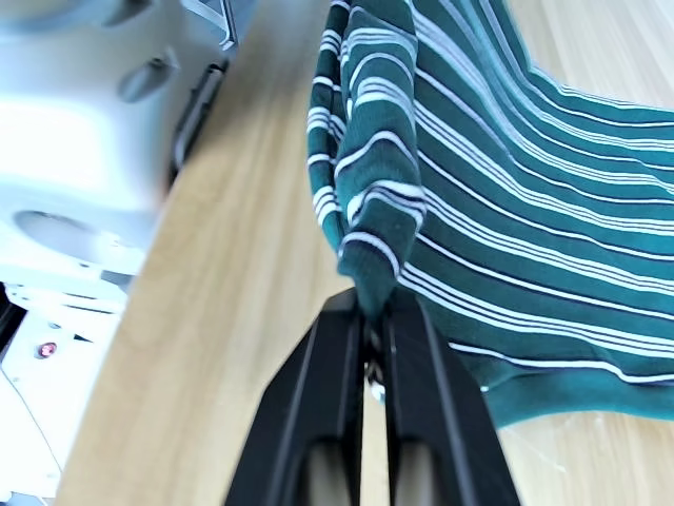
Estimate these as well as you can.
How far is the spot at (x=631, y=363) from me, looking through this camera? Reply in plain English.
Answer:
The spot at (x=631, y=363) is at a depth of 16 centimeters.
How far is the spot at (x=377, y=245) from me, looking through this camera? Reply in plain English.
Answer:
The spot at (x=377, y=245) is at a depth of 8 centimeters.
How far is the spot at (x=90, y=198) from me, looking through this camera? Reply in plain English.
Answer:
The spot at (x=90, y=198) is at a depth of 13 centimeters.
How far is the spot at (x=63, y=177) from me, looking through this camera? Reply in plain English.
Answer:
The spot at (x=63, y=177) is at a depth of 12 centimeters.
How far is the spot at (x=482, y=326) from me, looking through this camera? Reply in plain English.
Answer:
The spot at (x=482, y=326) is at a depth of 15 centimeters.
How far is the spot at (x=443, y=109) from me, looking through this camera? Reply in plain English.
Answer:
The spot at (x=443, y=109) is at a depth of 17 centimeters.
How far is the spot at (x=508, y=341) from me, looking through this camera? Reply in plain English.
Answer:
The distance from the camera to the spot at (x=508, y=341) is 15 centimeters.
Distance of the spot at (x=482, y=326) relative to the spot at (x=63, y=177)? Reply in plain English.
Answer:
The segment joining the spot at (x=63, y=177) and the spot at (x=482, y=326) has a length of 19 centimeters.
